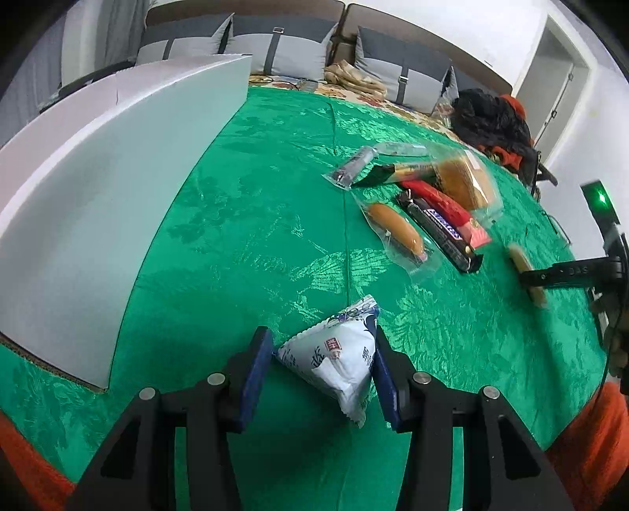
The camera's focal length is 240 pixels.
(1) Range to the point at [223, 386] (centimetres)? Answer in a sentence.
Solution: The point at [223, 386] lies at roughly 7.6 cm from the camera.
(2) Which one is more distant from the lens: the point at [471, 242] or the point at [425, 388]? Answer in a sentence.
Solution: Of the point at [471, 242] and the point at [425, 388], the camera is farther from the point at [471, 242].
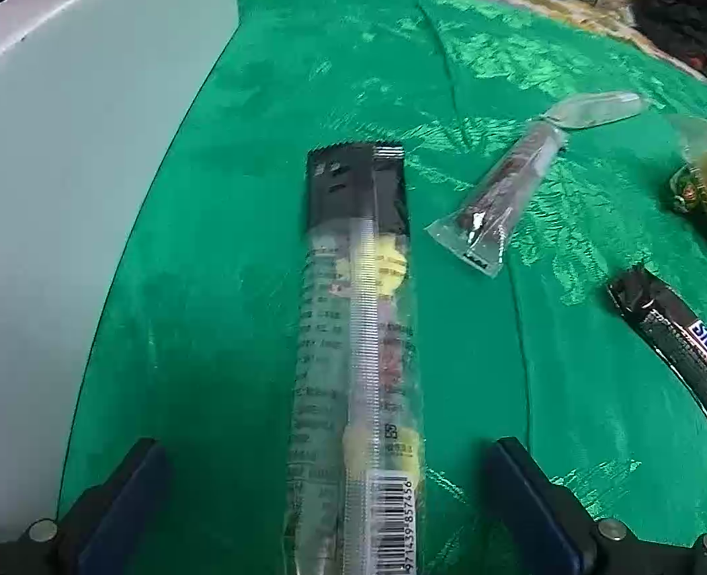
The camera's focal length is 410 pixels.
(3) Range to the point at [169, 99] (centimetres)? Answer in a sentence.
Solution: The point at [169, 99] lies at roughly 18.3 cm from the camera.
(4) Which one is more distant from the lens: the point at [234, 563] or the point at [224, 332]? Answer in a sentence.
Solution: Of the point at [234, 563] and the point at [224, 332], the camera is farther from the point at [224, 332].
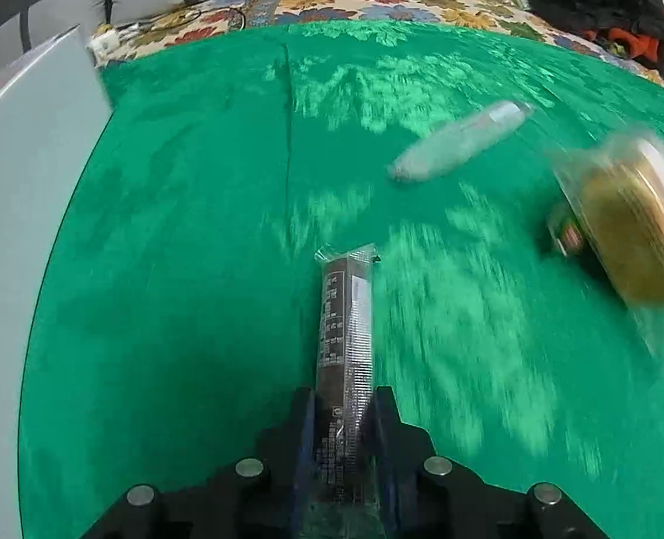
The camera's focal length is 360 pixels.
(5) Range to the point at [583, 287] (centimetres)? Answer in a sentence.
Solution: The point at [583, 287] lies at roughly 15.0 cm from the camera.
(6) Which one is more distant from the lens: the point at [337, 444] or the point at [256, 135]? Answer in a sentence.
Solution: Of the point at [337, 444] and the point at [256, 135], the camera is farther from the point at [256, 135].
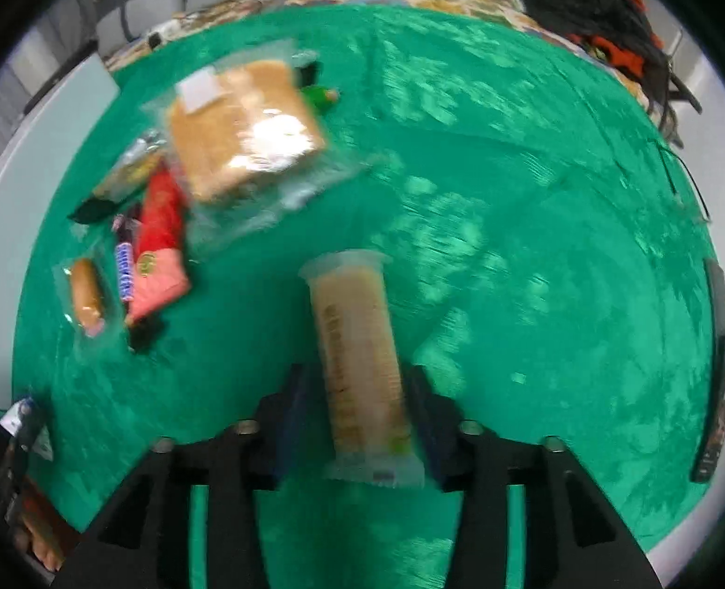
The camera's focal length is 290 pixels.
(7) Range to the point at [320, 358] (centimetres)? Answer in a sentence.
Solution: The point at [320, 358] lies at roughly 12.2 cm from the camera.
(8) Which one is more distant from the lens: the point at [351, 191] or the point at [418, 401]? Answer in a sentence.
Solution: Of the point at [351, 191] and the point at [418, 401], the camera is farther from the point at [351, 191].
